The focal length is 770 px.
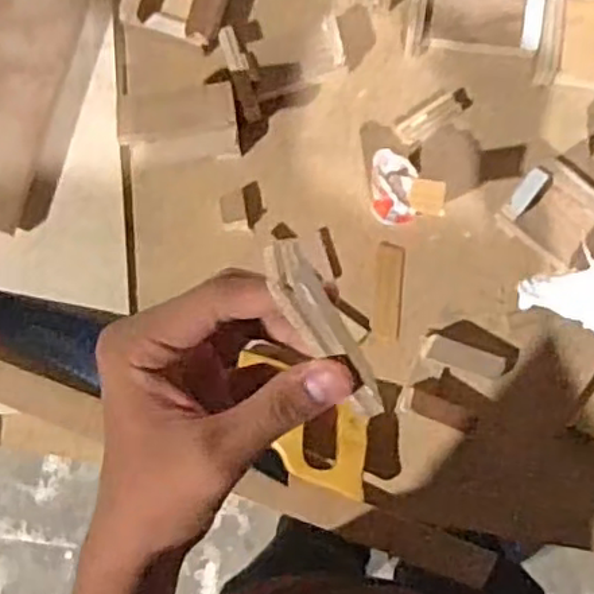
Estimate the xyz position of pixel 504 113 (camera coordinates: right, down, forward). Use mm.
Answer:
(194, -168, 754)

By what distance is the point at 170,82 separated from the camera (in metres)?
0.774

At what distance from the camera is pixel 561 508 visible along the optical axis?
0.705m

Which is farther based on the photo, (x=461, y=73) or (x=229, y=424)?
(x=461, y=73)

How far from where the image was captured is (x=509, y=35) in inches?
29.45

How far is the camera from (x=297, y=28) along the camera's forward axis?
76.4 cm

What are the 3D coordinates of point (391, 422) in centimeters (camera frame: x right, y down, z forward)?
(8.8, 11.8, 71.0)

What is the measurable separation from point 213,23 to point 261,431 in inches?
21.98

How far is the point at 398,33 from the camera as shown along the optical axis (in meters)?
0.765

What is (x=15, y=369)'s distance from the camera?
0.717 m

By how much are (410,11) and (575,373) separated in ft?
1.201

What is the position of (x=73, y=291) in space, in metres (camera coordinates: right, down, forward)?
(-0.217, -0.004, 0.744)

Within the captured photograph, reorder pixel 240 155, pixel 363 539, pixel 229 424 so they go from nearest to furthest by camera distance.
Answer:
pixel 229 424, pixel 363 539, pixel 240 155

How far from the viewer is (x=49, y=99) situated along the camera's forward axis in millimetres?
738

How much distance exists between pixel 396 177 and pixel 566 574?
1.024m

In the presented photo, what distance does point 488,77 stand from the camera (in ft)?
2.480

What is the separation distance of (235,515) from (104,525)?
118.0 centimetres

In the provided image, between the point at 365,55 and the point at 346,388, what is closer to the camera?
the point at 346,388

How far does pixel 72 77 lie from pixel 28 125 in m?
0.065

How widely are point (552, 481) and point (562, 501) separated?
21mm

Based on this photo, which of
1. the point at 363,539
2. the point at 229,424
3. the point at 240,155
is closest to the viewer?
the point at 229,424

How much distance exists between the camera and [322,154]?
757 mm

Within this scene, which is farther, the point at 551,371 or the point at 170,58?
the point at 170,58
